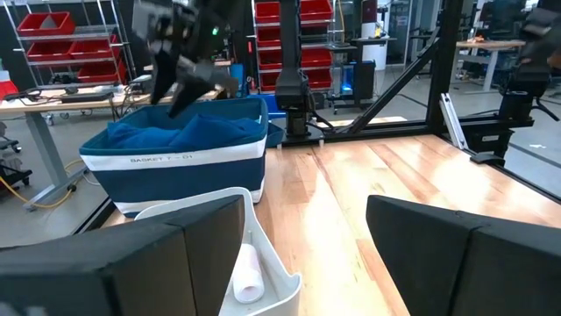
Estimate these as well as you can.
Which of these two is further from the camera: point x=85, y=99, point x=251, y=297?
My answer is point x=85, y=99.
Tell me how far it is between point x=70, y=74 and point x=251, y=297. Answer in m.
4.8 meters
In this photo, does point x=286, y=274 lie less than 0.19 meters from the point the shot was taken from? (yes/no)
no
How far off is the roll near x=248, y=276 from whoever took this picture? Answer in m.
0.3 meters or so.
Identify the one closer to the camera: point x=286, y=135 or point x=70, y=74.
Point x=286, y=135, I think.
